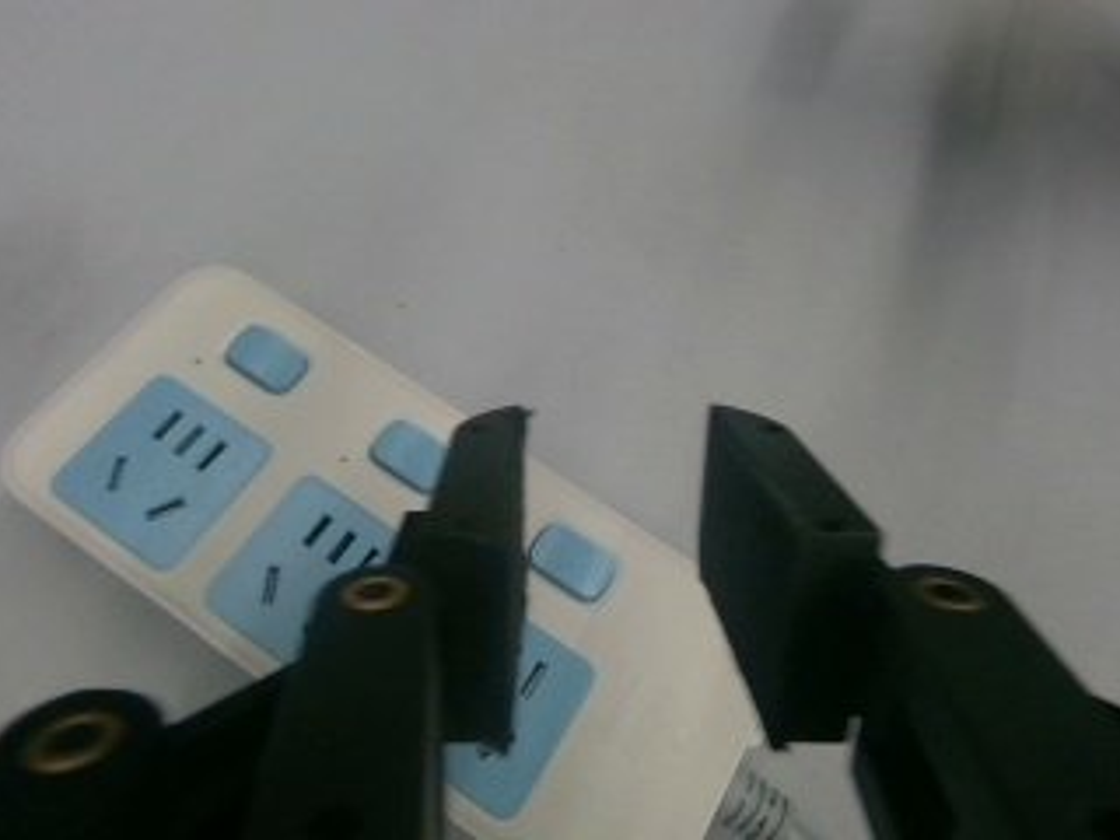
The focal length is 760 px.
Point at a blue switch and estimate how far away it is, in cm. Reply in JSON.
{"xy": [264, 358], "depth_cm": 17.6}
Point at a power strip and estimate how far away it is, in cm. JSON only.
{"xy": [229, 460], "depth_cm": 16.6}
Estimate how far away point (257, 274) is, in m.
0.220
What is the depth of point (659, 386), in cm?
21.8
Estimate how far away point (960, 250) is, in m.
0.250
